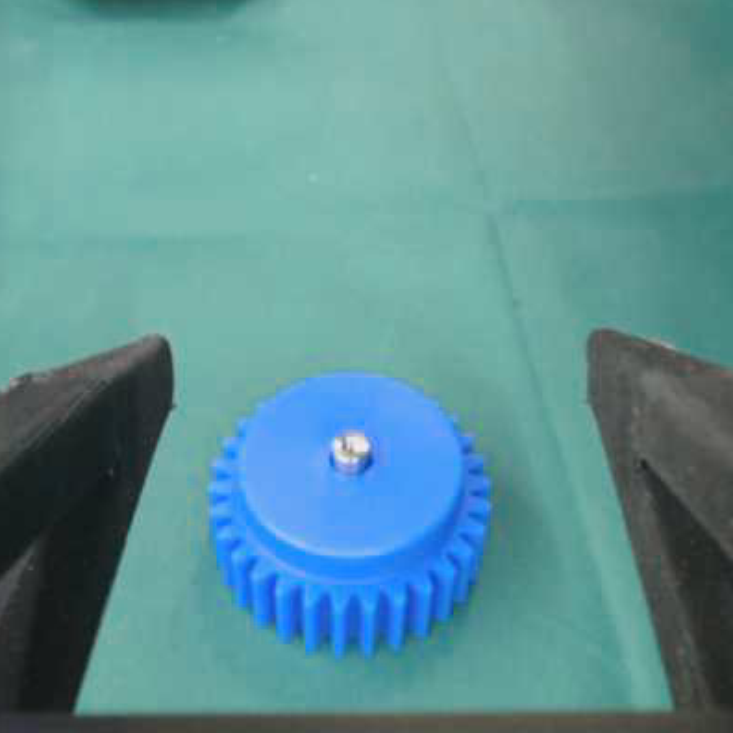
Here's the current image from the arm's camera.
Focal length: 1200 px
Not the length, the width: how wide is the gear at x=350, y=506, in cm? Around 8.7 centimeters, I'd say.
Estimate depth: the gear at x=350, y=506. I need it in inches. The gear at x=350, y=506 sits about 14.2 inches away.
